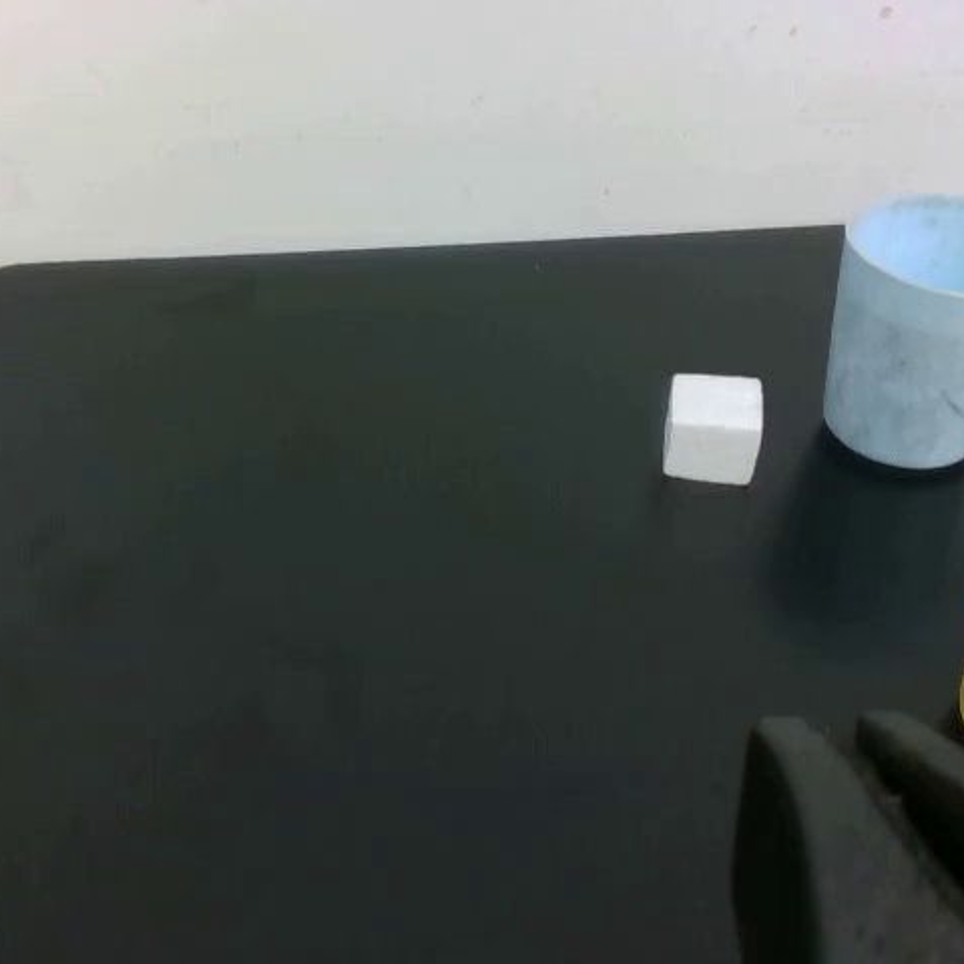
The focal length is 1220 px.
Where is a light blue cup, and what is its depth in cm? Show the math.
Pixel: (918, 332)
Opposite edges: (918, 197), (918, 468)
Apparent span = 468 - 197 = 271 px
True span ~ 10.7 cm
Depth = focal length * true span / apparent span = 1220 * 10.7 / 271 = 48.2 cm
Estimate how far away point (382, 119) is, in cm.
61.4
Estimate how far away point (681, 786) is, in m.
0.377
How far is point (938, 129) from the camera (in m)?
0.630
